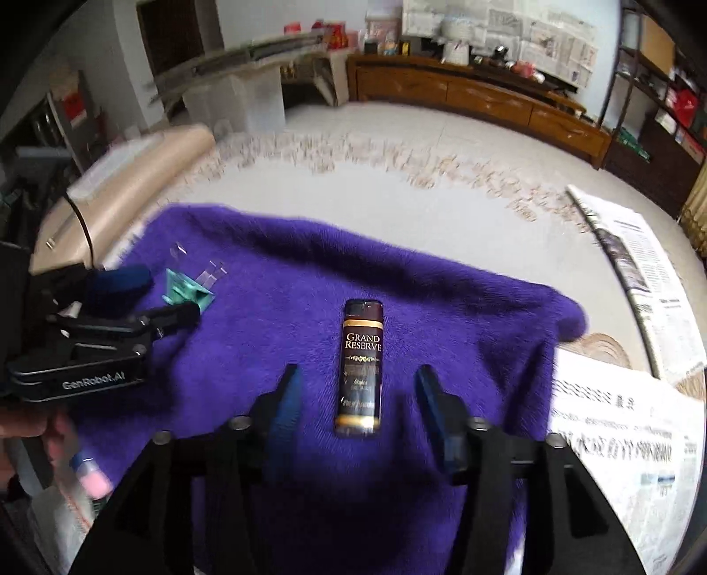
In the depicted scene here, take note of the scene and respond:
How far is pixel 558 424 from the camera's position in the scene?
125 mm

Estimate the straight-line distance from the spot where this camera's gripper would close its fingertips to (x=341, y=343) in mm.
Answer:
34

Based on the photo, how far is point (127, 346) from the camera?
3.65 inches

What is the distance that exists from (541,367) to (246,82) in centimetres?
144.2

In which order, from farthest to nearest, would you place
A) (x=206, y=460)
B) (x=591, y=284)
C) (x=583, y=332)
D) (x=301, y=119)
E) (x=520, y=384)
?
(x=301, y=119)
(x=591, y=284)
(x=583, y=332)
(x=520, y=384)
(x=206, y=460)

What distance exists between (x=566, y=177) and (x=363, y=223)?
5.018 ft

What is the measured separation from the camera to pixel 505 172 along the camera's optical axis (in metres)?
0.272

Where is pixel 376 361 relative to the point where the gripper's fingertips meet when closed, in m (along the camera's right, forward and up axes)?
(0.008, 0.014, 0.005)

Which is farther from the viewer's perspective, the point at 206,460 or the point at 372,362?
the point at 372,362

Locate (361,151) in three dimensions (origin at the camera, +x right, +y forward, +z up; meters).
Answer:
(0.003, 0.297, 0.184)

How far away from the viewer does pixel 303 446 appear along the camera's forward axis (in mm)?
128

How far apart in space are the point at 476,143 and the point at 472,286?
1.455m

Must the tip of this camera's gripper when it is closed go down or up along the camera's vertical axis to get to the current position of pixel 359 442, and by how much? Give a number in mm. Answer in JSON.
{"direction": "down", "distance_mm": 36}

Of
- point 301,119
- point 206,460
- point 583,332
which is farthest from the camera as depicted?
point 301,119

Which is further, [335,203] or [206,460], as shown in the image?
[335,203]

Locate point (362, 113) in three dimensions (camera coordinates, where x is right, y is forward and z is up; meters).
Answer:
(0.024, 1.435, 1.207)

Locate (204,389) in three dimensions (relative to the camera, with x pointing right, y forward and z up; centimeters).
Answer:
(-9.6, 14.5, -5.4)

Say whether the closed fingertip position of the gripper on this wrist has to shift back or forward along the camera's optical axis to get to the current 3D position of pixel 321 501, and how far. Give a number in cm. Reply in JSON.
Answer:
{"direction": "back", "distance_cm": 1.8}

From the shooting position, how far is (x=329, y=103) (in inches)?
59.10

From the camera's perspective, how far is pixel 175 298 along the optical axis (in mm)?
174

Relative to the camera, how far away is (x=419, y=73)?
4.058 feet

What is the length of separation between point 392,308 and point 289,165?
22.9 cm

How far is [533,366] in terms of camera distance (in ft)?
0.397

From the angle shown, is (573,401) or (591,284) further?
(591,284)

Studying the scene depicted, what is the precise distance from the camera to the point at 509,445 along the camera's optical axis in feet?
0.206

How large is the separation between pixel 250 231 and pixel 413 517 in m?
0.210

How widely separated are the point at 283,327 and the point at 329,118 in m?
1.702
